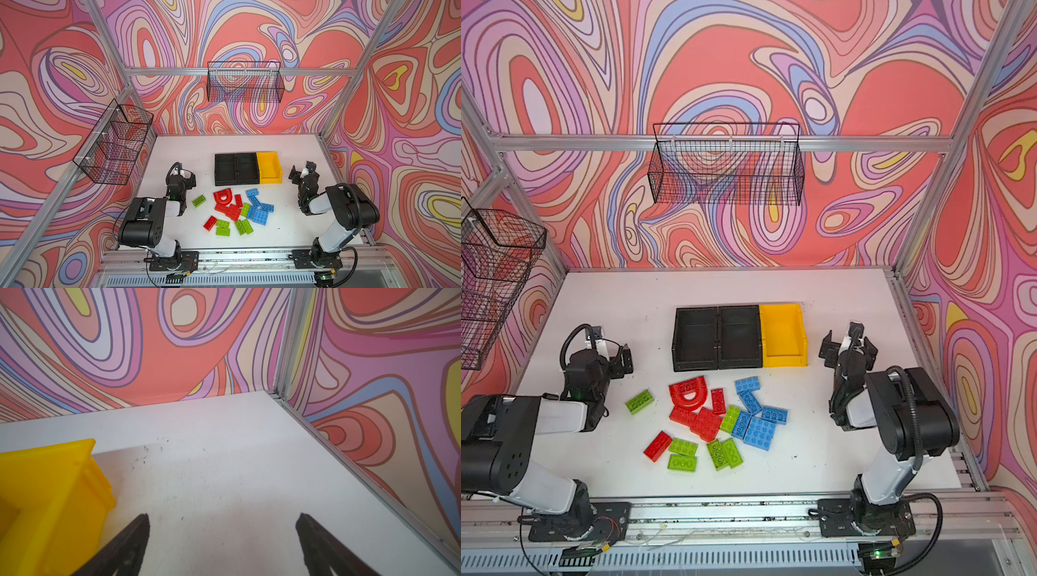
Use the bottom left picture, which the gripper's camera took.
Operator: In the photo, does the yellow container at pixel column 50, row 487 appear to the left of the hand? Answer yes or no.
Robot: yes
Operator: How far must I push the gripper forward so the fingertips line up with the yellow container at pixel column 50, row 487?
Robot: 0.077 metres
